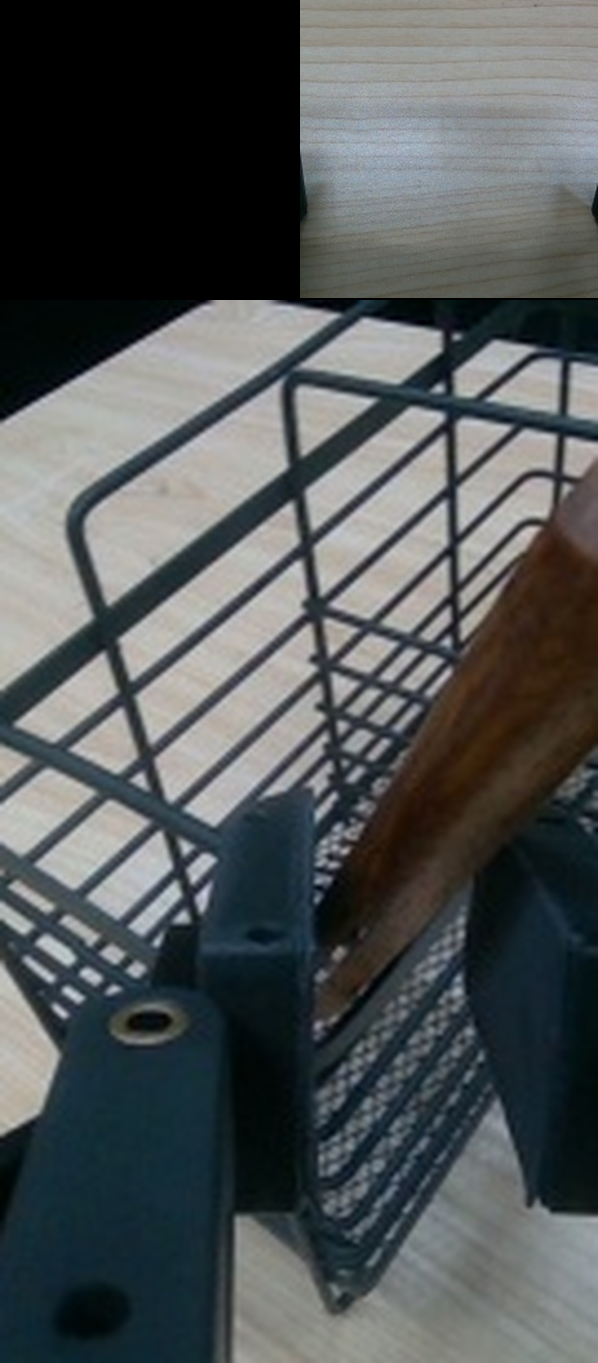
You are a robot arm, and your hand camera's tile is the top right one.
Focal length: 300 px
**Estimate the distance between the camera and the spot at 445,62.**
12.5 cm

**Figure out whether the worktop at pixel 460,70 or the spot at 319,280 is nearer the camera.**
the spot at 319,280

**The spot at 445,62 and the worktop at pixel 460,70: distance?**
0.7 cm

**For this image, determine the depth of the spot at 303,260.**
9.0 cm

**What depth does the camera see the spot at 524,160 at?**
10.9 cm

